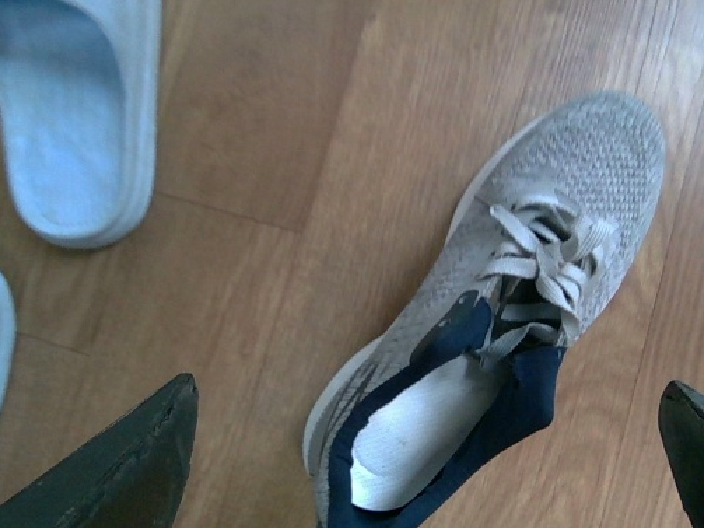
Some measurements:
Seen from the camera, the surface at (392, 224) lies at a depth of 0.335 m.
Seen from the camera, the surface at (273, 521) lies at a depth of 0.324 m.
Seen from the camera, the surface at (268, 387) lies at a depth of 0.332 m.
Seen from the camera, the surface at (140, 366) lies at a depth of 0.341 m.
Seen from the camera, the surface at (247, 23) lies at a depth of 0.359 m.
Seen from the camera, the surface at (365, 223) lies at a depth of 0.337 m.
